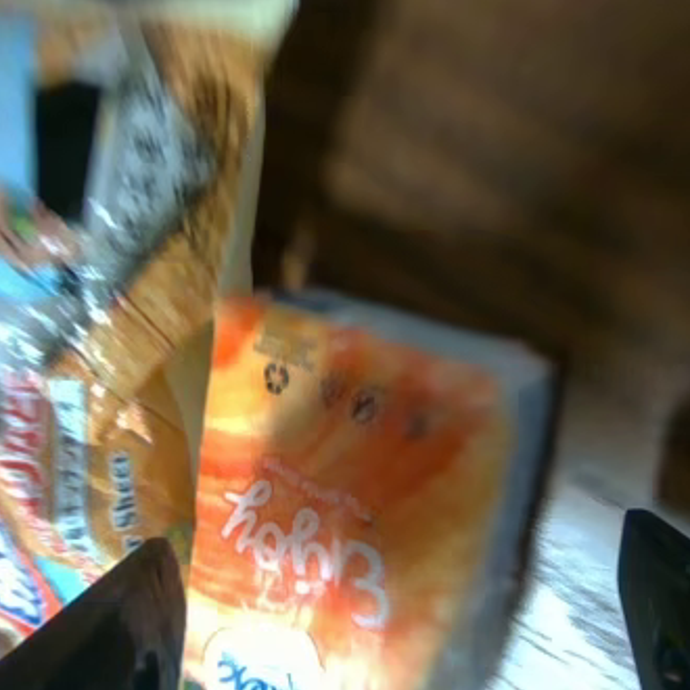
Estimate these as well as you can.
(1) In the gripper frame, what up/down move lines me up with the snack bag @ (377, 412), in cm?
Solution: Up: 2.2 cm.
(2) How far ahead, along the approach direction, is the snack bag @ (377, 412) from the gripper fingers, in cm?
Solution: 0.9 cm.
